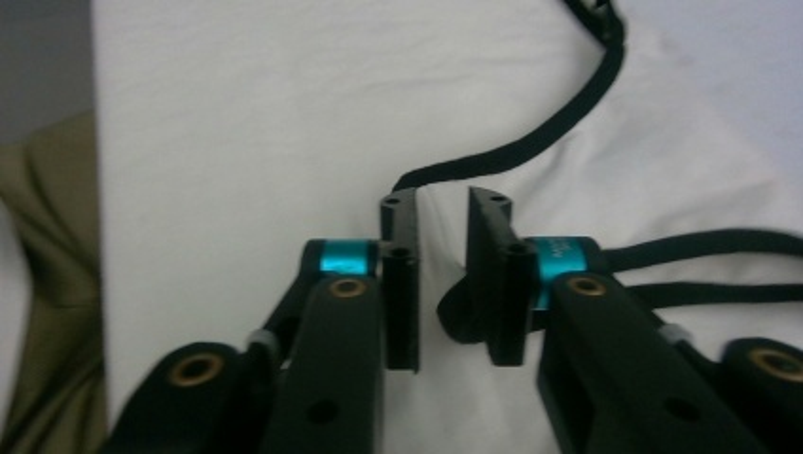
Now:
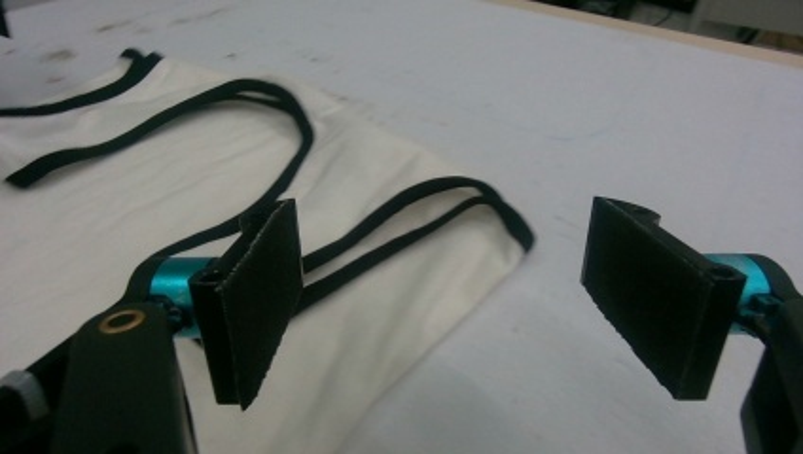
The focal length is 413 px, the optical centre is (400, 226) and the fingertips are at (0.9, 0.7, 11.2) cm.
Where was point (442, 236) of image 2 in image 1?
[760, 313]
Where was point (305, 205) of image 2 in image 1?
[590, 173]
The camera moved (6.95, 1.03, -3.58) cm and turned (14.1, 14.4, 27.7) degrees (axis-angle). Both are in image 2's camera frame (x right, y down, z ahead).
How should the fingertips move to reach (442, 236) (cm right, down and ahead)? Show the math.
In image 1: (760, 313)
Lens distortion: small
With the camera's turn undone = (760, 313) rotated by (-14.1, -14.4, -27.7) degrees = (638, 262)
Disparity in x = 638 - 442 = 196 px
Pixels from centre = 638 - 400 = 238 px
Depth = (focal length * move right - pixels from centre * move ahead) / disparity = (413 * 6.95 - 238 * (-3.58)) / 196 = (2870.35 - (-852.04)) / 196 = 3722.39 / 196 = 19.0 cm
Right of the camera = (x - centre x) * depth / focal length = (442 - 400) * 19.0 / 413 = 1.9 cm
Down from the camera = (y - centre y) * depth / focal length = (236 - 226) * 19.0 / 413 = 0.5 cm
From the fingertips = (right, down, depth) - fingertips = (1.9, 0.5, 19.0) - (0.9, 0.7, 11.2) = (1.0, -0.2, 7.8) cm
Between the fingers? no
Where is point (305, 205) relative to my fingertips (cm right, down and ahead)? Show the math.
In image 1: (590, 173)
Lens distortion: small
With the camera's turn undone = (590, 173) rotated by (-14.1, -14.4, -27.7) degrees = (457, 220)
Disparity in x = 457 - 305 = 152 px
Pixels from centre = 457 - 400 = 57 px
Depth = (focal length * move right - pixels from centre * move ahead) / disparity = (413 * 6.95 - 57 * (-3.58)) / 152 = (2870.35 - (-204.06)) / 152 = 3074.41 / 152 = 20.2 cm
Right of the camera = (x - centre x) * depth / focal length = (305 - 400) * 20.2 / 413 = -4.6 cm
Down from the camera = (y - centre y) * depth / focal length = (205 - 226) * 20.2 / 413 = -1.0 cm
From the fingertips = (right, down, depth) - fingertips = (-4.6, -1.0, 20.2) - (0.9, 0.7, 11.2) = (-5.5, -1.7, 9.0) cm
Between the fingers? no
